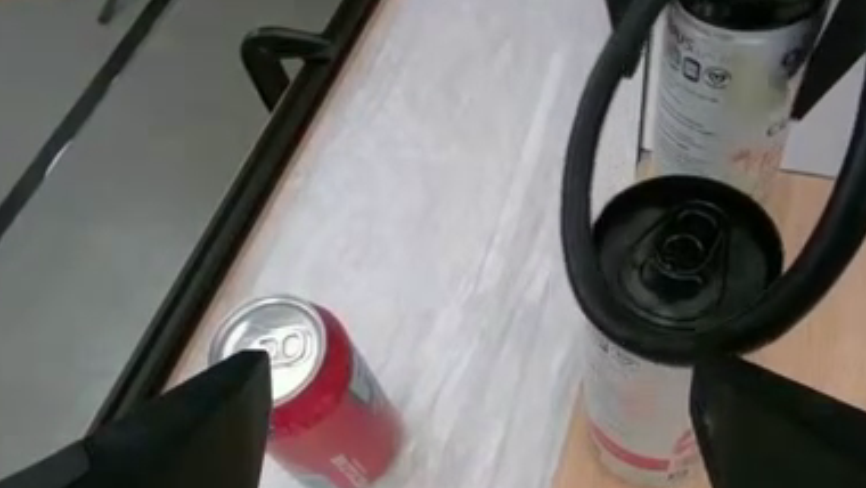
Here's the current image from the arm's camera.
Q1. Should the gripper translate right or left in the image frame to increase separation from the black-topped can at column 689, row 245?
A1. left

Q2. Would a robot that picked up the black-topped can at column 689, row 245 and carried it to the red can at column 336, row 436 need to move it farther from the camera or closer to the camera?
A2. farther

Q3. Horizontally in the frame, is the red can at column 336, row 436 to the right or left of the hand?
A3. left

